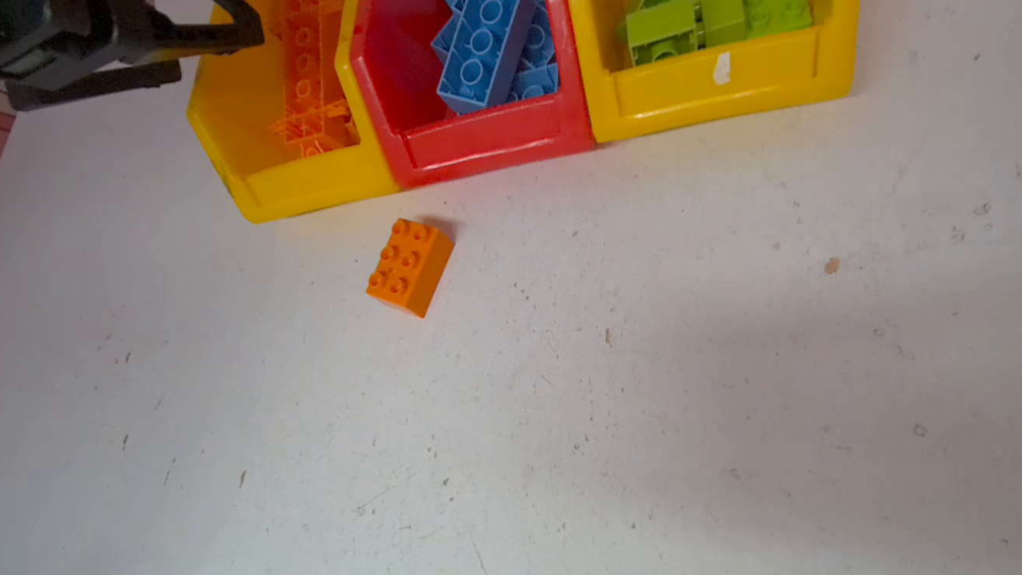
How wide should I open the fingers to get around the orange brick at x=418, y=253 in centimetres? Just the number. 4
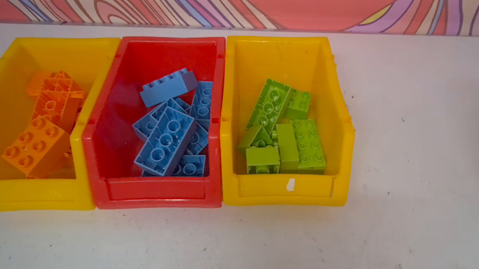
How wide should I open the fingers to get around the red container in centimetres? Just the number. 12
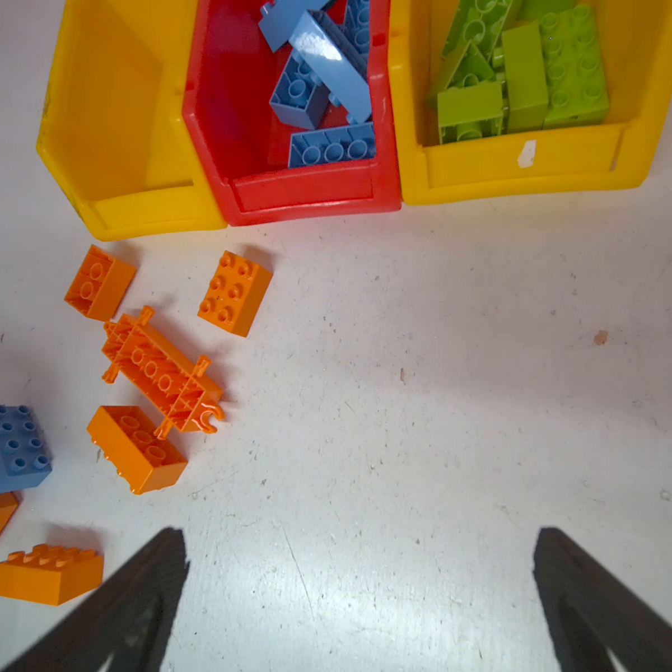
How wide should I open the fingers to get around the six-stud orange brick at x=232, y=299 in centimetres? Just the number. 4
